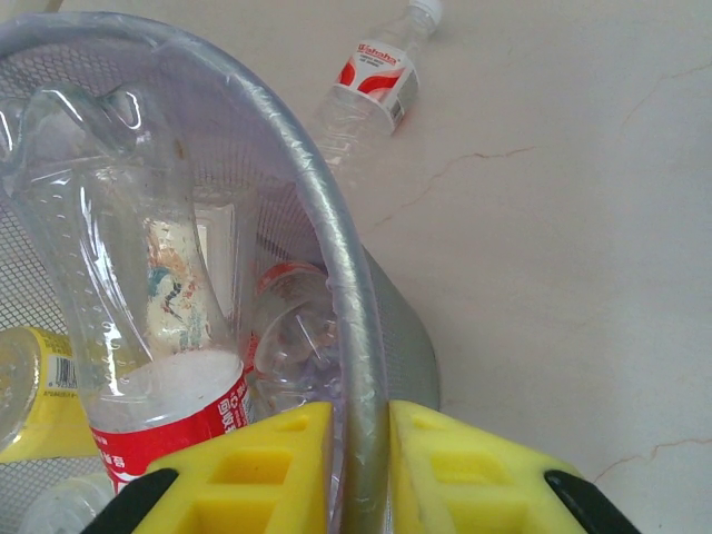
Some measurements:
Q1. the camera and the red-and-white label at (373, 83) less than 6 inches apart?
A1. no

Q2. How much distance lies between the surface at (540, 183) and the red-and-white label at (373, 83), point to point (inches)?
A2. approximately 6.4 inches

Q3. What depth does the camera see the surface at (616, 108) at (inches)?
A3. approximately 14.1 inches

